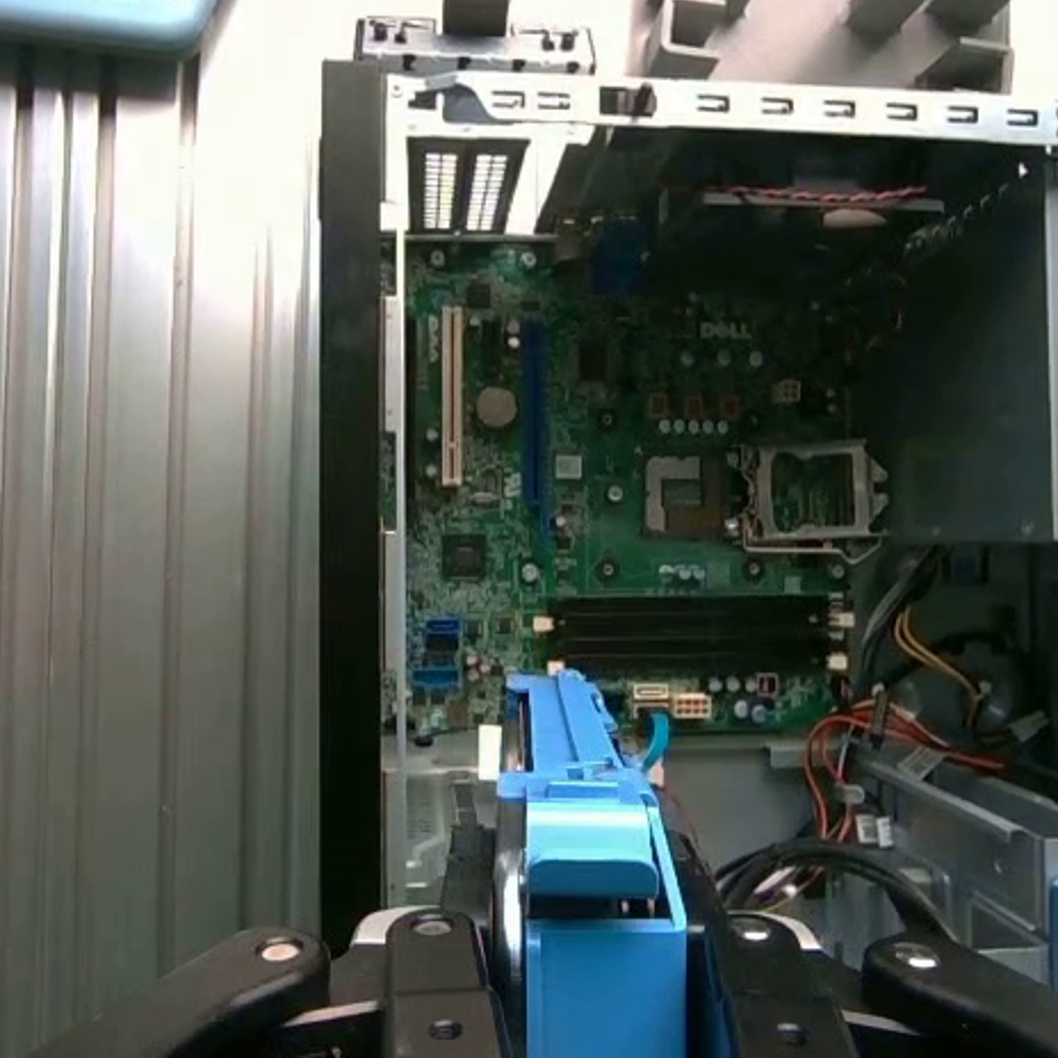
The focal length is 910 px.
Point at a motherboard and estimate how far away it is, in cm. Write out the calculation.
Position in the image: (644, 505)
Edges: (641, 287), (643, 711)
Apparent size = sqrt((643 - 641)^2 + (711 - 287)^2) = 424 px
Physical size ≈ 21.2 cm
Depth = focal length * physical size / apparent size = 910 * 21.2 / 424 = 45.5 cm
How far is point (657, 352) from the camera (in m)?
0.455
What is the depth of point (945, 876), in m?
0.376
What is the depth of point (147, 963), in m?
0.438
